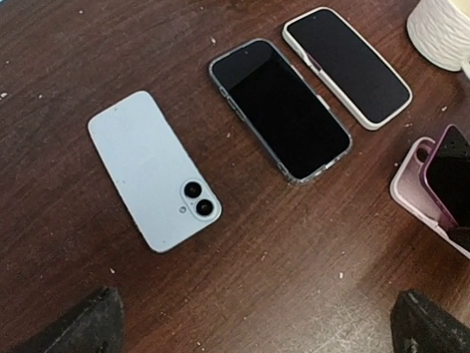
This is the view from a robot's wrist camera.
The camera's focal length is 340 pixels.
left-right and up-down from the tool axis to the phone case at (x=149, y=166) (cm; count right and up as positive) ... [-9.5, -5.2]
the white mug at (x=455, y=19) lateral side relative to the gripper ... right
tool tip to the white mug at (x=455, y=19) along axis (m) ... 0.270
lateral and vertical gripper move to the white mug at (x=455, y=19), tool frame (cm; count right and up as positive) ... [21.4, 7.9]
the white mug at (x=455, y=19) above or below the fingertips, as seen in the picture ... above
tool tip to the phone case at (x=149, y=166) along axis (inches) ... 7.3
